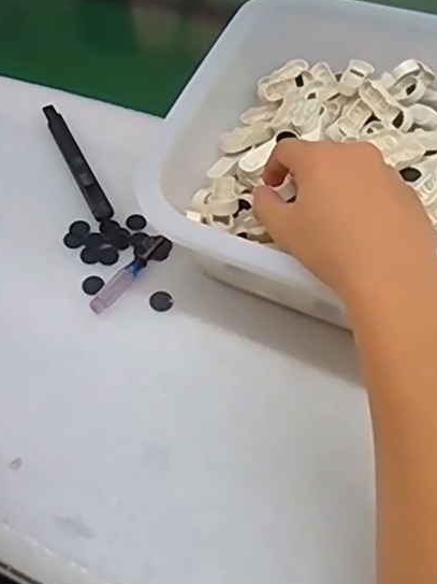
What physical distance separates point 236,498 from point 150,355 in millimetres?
96

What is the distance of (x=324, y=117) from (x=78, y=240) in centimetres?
19.9

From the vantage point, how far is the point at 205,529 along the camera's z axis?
0.356 m

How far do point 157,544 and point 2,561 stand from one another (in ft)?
0.264

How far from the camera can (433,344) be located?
0.305 m

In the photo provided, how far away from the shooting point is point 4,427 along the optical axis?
38.4 cm

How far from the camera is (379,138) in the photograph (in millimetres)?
446

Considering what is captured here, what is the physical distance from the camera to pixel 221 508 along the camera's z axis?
0.364 metres

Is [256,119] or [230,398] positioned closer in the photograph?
[230,398]

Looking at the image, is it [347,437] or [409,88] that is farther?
[409,88]

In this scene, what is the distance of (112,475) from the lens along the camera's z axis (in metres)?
0.367

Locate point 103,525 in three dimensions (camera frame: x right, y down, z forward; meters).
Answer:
(-0.062, 0.120, 0.349)

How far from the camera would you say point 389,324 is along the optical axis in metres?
0.302

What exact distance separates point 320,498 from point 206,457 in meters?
0.064

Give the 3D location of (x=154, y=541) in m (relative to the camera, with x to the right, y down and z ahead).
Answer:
(-0.035, 0.125, 0.346)

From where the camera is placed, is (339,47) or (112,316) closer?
(112,316)

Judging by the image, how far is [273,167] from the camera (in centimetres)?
40.0

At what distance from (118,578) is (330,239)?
0.649 ft

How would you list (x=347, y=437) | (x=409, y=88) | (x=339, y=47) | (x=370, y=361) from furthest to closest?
(x=339, y=47), (x=409, y=88), (x=347, y=437), (x=370, y=361)

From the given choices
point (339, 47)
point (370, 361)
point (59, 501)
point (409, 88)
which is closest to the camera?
point (370, 361)

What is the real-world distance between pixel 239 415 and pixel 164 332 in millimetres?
69

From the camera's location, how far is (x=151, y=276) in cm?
43.7

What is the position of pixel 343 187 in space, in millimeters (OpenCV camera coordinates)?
(62, -53, 328)
